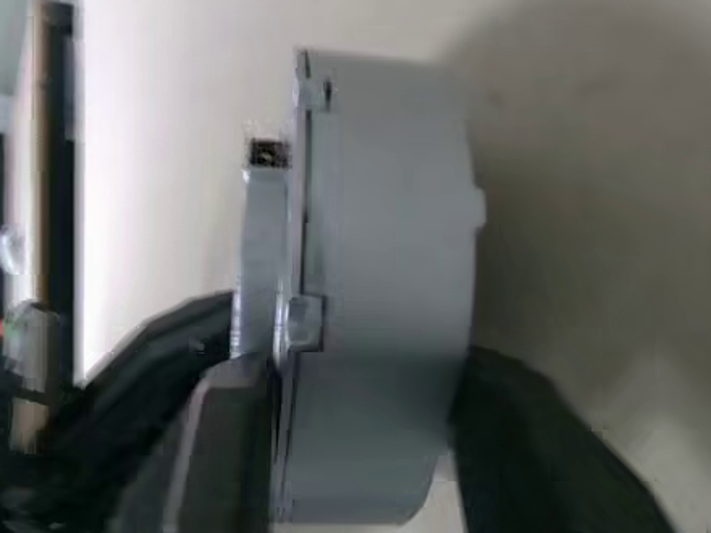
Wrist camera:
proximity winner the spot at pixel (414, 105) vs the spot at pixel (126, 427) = spot at pixel (414, 105)
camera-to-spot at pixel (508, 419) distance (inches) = 3.0
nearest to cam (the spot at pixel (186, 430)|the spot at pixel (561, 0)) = spot at pixel (186, 430)
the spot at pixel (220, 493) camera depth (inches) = 2.4
